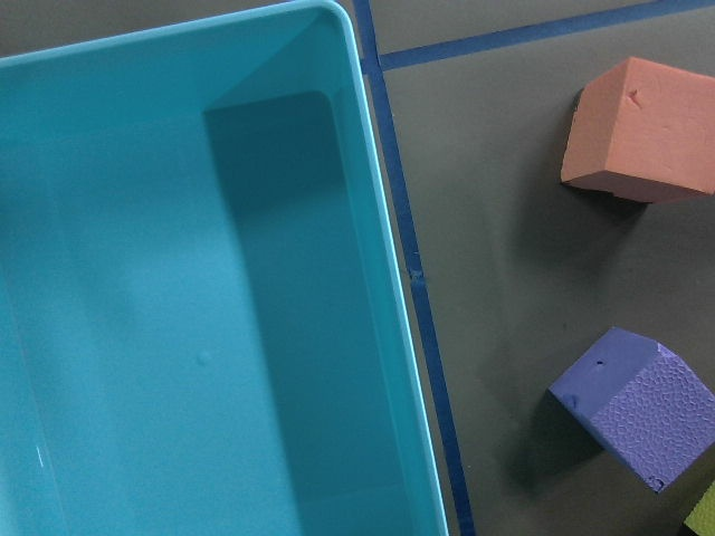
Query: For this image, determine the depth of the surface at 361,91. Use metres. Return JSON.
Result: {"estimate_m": 0.221}
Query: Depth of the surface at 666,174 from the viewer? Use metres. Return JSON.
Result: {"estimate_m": 0.276}
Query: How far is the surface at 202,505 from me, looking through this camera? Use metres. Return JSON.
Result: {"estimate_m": 0.333}
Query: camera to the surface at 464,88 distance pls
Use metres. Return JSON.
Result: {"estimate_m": 0.324}
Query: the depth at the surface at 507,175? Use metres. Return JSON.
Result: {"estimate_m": 0.329}
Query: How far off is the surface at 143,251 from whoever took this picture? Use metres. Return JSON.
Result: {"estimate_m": 0.320}
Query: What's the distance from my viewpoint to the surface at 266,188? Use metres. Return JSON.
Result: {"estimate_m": 0.322}
